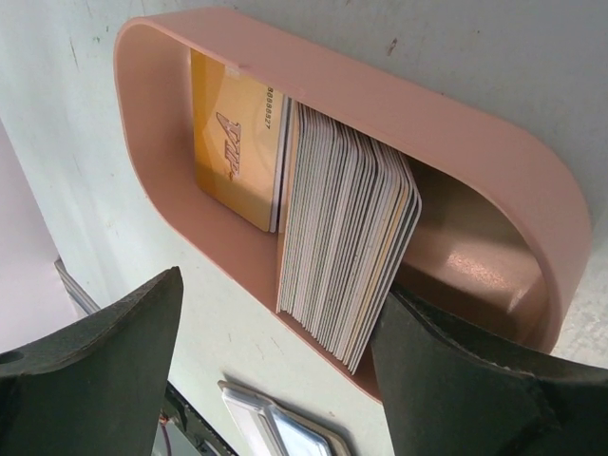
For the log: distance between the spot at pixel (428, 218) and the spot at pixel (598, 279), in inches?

2.0 in.

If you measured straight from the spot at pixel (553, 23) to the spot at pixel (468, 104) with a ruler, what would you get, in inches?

1.1 in.

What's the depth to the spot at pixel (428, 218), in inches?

5.9 in.

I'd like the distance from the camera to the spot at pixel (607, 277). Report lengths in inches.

4.9 in.

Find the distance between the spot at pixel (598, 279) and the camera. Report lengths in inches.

5.0 in.

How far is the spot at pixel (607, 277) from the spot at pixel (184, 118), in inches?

7.4 in.

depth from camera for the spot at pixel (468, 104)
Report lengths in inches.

5.0 in.

